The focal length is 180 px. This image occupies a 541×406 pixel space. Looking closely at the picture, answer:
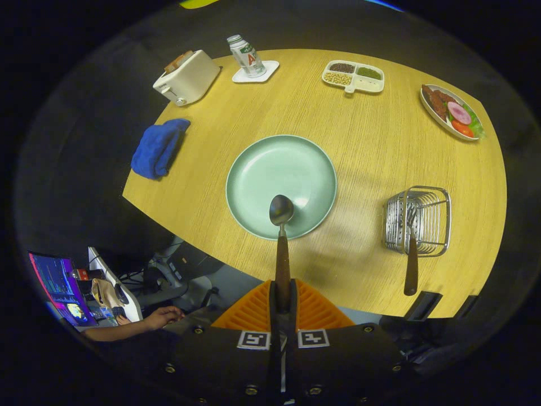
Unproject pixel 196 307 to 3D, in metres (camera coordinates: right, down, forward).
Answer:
(-0.621, 0.967, 1.203)

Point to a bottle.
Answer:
(245, 55)

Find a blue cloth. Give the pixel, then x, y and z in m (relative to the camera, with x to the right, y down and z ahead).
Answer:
(158, 148), at (-0.303, -0.172, 0.411)

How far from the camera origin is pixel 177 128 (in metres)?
0.44

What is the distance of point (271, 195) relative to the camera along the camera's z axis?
0.35m

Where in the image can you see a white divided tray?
[354, 77]

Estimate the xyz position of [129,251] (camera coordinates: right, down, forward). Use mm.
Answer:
(-1004, 372, 985)

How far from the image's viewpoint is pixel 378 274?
10.26 inches

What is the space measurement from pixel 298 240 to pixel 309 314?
0.788 ft

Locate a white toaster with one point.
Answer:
(187, 77)

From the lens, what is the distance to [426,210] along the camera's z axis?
24.4 cm

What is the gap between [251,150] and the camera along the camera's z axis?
363mm

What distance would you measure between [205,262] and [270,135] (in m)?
0.82

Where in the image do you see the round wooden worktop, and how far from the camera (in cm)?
(365, 141), 31.5 cm

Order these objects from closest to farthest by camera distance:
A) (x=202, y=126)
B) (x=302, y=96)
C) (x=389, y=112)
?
(x=389, y=112), (x=302, y=96), (x=202, y=126)

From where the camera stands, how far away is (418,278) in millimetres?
227

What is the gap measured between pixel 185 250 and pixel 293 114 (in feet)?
2.94

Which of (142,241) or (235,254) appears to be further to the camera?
(142,241)

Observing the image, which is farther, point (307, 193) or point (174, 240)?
point (174, 240)

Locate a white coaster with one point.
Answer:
(269, 69)

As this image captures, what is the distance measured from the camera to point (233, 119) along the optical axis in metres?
0.43

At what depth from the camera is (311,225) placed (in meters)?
0.30

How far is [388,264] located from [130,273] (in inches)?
65.17
